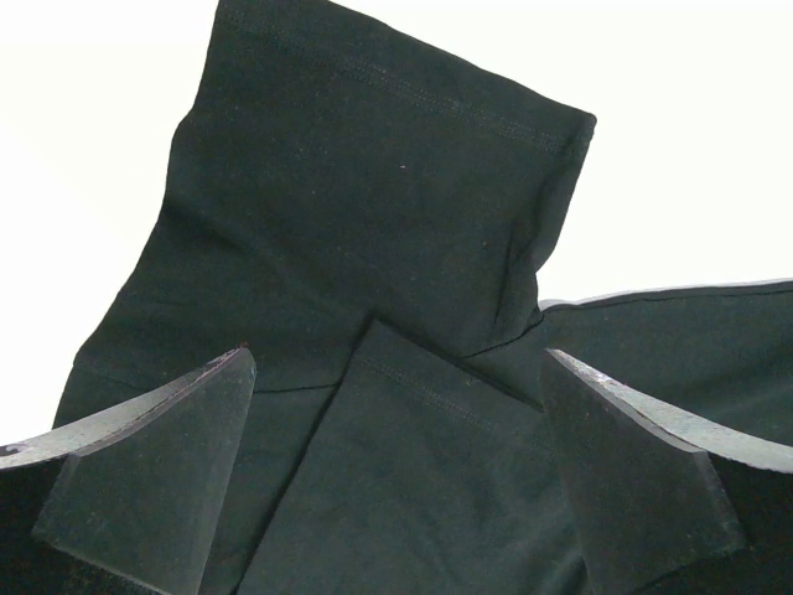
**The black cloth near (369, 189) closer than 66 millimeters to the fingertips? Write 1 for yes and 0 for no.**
0

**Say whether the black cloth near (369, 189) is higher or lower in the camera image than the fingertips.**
higher

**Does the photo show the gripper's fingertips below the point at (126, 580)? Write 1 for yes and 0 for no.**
0

